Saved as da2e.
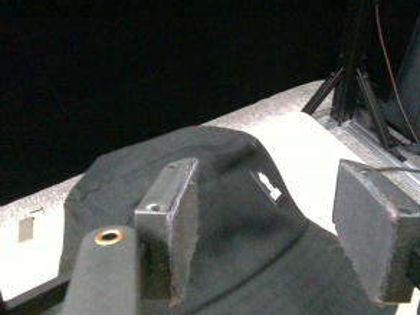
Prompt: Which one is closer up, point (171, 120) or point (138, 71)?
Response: point (138, 71)

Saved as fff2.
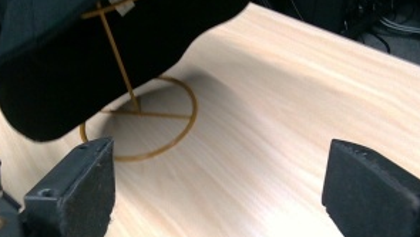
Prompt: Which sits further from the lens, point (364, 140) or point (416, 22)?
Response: point (416, 22)

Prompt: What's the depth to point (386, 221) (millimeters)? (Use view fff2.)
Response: around 73 mm

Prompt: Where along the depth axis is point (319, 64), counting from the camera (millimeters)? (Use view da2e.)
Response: around 1377 mm

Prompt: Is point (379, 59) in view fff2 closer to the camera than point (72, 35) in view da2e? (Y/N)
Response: Y

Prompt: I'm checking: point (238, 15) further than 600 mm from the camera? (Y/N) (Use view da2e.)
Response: Y

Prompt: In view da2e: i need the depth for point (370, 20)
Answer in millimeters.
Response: around 1212 mm

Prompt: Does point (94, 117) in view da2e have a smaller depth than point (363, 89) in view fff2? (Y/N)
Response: N

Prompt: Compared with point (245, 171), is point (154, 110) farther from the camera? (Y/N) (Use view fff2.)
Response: Y

